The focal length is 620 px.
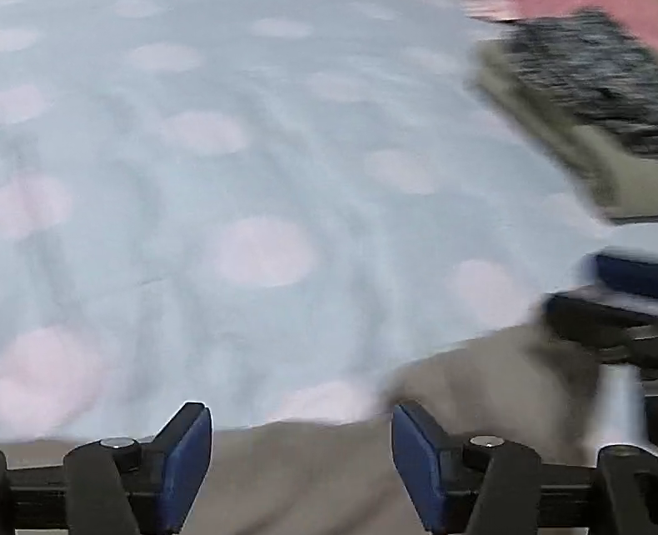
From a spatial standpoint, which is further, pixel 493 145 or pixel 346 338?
pixel 493 145

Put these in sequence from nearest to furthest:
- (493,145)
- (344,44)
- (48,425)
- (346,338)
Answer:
(48,425) → (346,338) → (493,145) → (344,44)

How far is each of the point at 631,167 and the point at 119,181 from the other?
18.96 inches

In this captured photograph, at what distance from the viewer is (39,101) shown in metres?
0.507

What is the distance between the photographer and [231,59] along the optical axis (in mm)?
640

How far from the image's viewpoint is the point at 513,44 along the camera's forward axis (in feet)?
2.224

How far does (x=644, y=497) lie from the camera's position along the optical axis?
88mm

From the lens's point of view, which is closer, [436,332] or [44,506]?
[44,506]

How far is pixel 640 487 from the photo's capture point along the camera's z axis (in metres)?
0.088

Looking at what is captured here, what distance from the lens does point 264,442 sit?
0.319 metres

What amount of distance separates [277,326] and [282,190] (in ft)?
0.460

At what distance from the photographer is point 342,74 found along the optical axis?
2.204 feet

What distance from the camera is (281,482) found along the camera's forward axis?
30.7 cm

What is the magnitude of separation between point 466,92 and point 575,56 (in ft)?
0.464

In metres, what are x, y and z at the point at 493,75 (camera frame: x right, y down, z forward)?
(0.199, -0.231, 0.708)

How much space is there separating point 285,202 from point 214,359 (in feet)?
0.538

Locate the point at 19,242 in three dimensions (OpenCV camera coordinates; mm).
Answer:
(-209, -17, 384)
